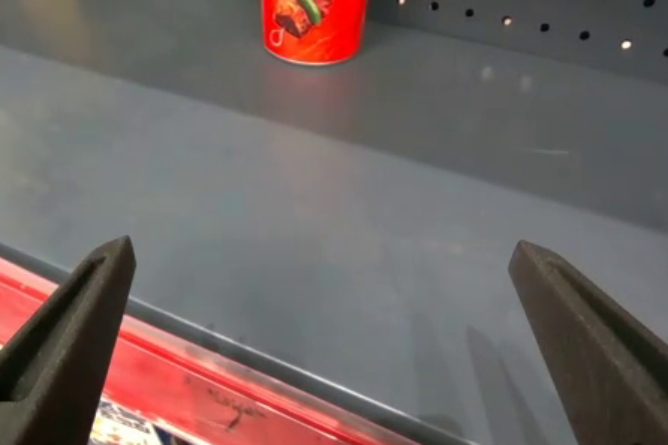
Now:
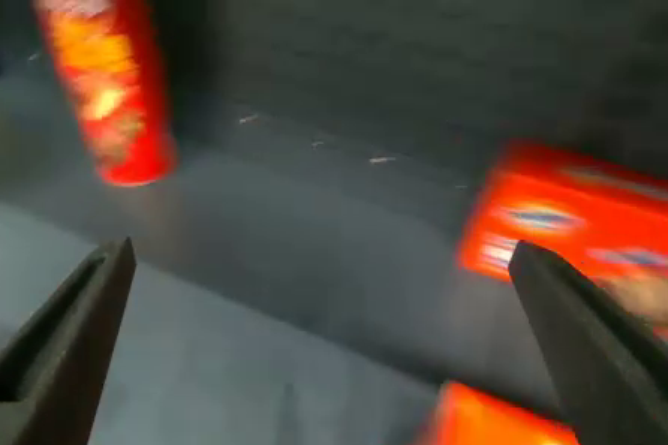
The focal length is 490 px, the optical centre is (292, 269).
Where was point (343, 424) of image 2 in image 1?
out of view
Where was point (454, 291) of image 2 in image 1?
out of view
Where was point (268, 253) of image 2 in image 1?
[597, 210]
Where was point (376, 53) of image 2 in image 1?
out of view
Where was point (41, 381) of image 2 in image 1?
on the gripper
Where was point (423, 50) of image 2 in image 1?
out of view
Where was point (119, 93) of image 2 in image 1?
out of view
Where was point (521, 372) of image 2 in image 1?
out of view
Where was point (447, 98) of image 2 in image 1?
out of view
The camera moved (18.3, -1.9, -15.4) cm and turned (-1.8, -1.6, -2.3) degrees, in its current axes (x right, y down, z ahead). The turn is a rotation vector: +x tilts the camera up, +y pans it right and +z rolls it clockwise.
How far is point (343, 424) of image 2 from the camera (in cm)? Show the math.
In image 1: out of view, so can't triangulate
Depth by eye ≈ 31.3 cm
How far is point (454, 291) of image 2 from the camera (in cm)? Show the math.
In image 1: out of view, so can't triangulate
Depth by eye ≈ 37.9 cm
